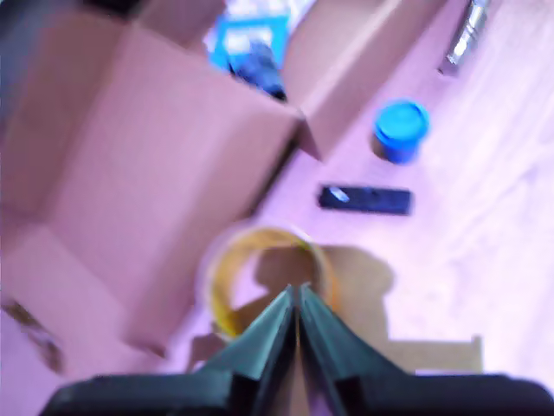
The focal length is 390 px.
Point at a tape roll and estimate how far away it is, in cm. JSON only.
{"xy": [245, 243], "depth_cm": 27.8}
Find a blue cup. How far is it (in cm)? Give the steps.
Location: (402, 121)
Opposite edges: (376, 118), (421, 141)
Apparent span = √((421 - 376)² + (141 - 118)²) = 51 px
Physical span ≈ 3.4 cm
Distance = focal length × physical span / apparent span = 390 × 3.4 / 51 = 26.0 cm
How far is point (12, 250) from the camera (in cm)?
36.5
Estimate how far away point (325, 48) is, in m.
0.36
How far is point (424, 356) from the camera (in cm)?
25.3
